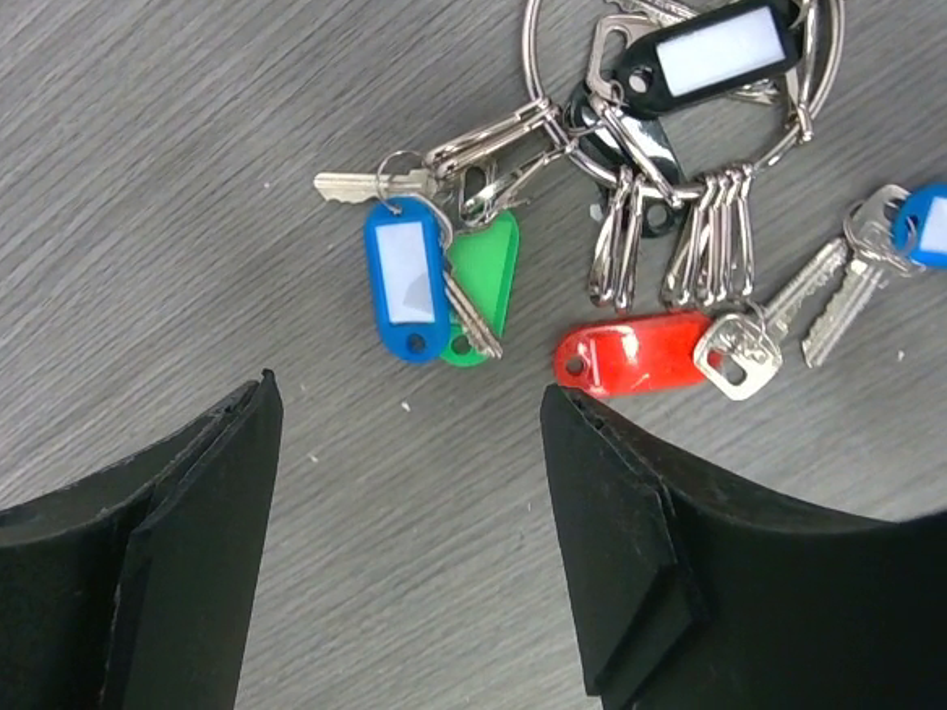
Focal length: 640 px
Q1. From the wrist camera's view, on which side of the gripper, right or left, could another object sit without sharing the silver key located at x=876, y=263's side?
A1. Left

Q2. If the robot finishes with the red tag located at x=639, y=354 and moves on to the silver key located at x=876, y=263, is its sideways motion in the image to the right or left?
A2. Right

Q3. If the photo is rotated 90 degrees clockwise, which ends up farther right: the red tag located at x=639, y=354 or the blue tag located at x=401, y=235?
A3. The blue tag

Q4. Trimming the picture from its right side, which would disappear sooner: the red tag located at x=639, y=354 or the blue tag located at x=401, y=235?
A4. The red tag

